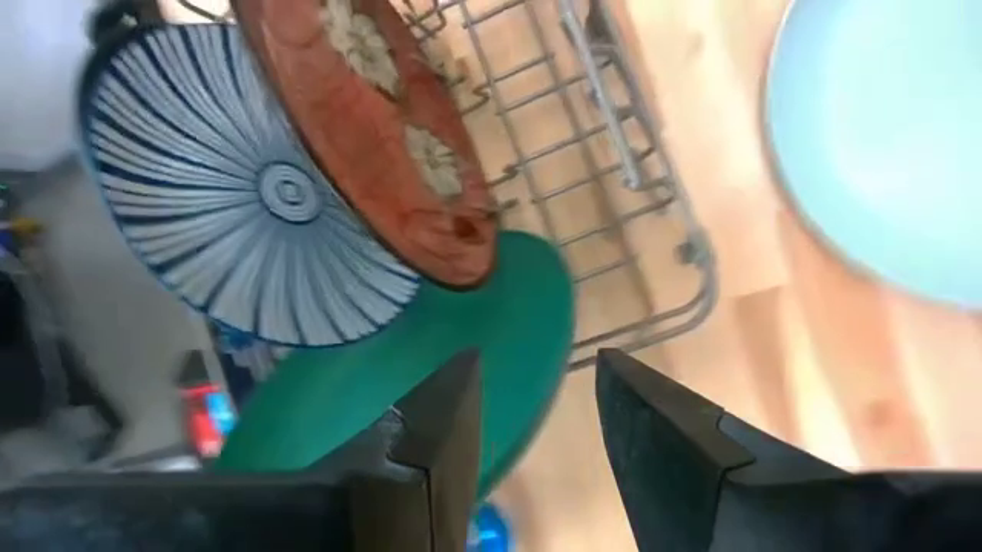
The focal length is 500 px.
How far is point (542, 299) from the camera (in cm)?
26.8
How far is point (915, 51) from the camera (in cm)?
29.4
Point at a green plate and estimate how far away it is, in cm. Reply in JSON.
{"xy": [335, 385], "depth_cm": 31.5}
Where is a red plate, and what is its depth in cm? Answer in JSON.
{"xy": [356, 109], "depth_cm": 23.5}
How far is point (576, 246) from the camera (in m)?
0.378
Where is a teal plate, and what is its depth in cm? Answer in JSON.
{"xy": [875, 78], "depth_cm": 30.2}
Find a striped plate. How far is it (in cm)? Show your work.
Pixel: (237, 221)
Edge pixels: (112, 40), (335, 344)
Apparent span = sqrt((335 - 112)^2 + (344 - 40)^2) = 377 px
Real span: about 19.2 cm
Distance from the camera = focal length * real span / apparent span = 500 * 19.2 / 377 = 25.5 cm
